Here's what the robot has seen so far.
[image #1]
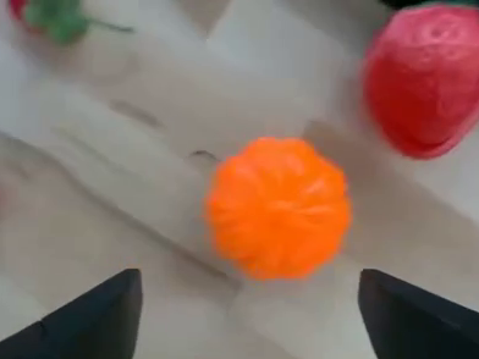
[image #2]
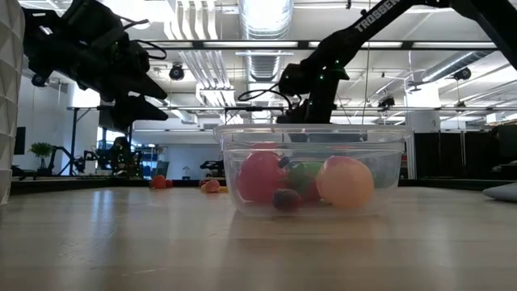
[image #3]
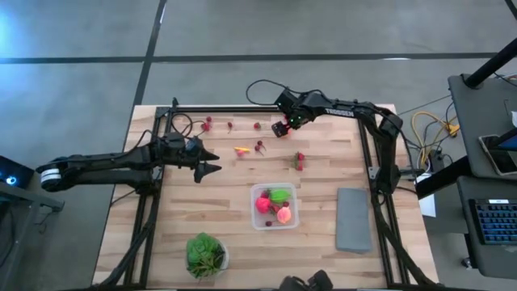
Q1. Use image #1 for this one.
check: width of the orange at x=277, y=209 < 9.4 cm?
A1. Yes.

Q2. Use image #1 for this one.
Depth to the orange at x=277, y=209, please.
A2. Approximately 13.5 cm.

